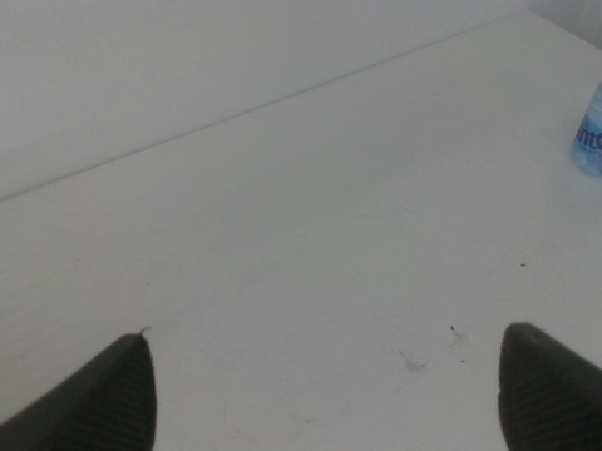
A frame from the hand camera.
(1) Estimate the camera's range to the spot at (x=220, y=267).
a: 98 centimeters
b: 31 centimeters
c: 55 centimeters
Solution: c
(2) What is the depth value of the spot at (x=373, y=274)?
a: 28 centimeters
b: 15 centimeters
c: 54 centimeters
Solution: c
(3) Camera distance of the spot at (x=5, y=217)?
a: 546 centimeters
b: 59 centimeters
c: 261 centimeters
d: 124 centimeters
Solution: b
